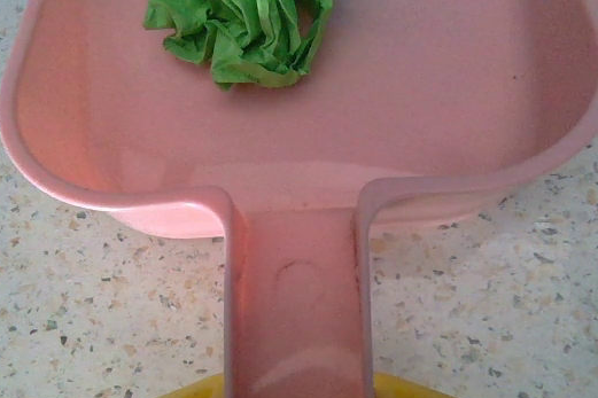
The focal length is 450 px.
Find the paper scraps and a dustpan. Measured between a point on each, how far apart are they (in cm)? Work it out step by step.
Paper scraps: pixel (243, 13), depth: about 11.5 cm
Dustpan: pixel (444, 103), depth: about 12.6 cm
Offset across the image: about 5.9 cm
Depth offset = 12.6 - 11.5 = 1.1 cm
Straight-line distance = sqrt(offset across the image^2 + depth offset^2) = sqrt(5.9^2 + 1.1^2) = 6.0 cm
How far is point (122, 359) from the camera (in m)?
0.115
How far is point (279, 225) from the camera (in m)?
0.092
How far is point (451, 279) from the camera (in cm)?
11.1
